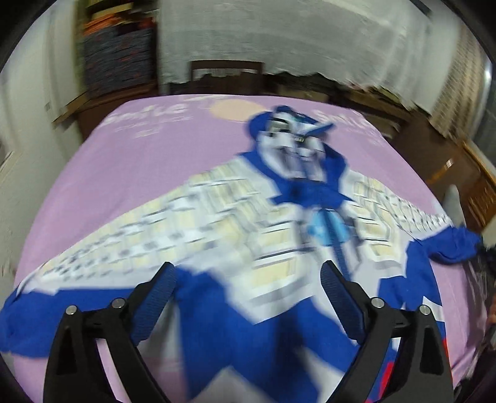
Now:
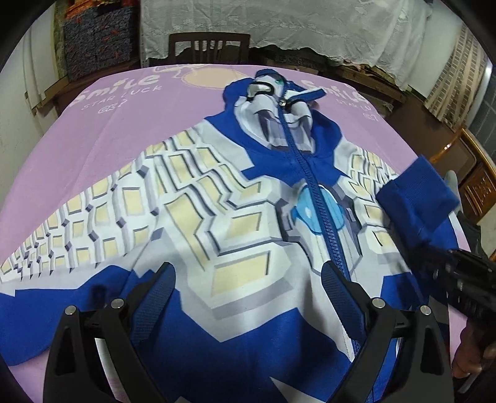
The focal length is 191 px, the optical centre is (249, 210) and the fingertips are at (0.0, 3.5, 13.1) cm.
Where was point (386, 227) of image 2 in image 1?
[384, 240]
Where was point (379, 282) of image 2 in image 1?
[377, 283]
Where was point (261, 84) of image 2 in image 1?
[278, 120]
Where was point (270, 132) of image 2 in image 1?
[289, 166]
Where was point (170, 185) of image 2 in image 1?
[216, 208]
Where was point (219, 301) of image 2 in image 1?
[255, 293]
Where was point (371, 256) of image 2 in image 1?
[369, 263]
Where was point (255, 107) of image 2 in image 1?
[275, 143]
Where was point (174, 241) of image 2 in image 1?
[223, 250]
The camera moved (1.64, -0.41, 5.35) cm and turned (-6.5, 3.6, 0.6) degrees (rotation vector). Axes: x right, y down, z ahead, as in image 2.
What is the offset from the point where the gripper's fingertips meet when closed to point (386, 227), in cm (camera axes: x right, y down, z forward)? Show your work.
Same point in image 1: (384, 240)
Lens distortion: too large to triangulate
Depth: about 17.3 cm
Right of the camera: about 15.5 cm
Down from the camera: about 1.9 cm
Offset = (right, down, depth) - fingertips = (15.5, 1.9, 17.3) - (0.0, 3.5, 13.1) = (15.5, -1.6, 4.2) cm
Between the fingers? no
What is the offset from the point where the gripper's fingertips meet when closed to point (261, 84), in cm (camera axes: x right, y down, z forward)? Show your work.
Same point in image 1: (278, 120)
Lens distortion: too large to triangulate
Depth: about 24.5 cm
Right of the camera: about 1.9 cm
Down from the camera: about -19.3 cm
Offset = (right, down, depth) - fingertips = (1.9, -19.3, 24.5) - (0.0, 3.5, 13.1) = (1.9, -22.8, 11.4) cm
Between the fingers? no
